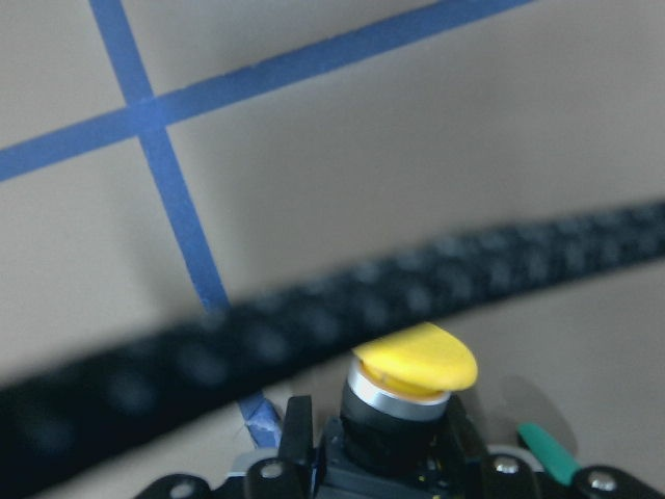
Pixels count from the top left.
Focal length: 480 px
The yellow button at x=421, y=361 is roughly 2.9 cm across.
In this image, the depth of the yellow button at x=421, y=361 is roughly 13.3 cm.
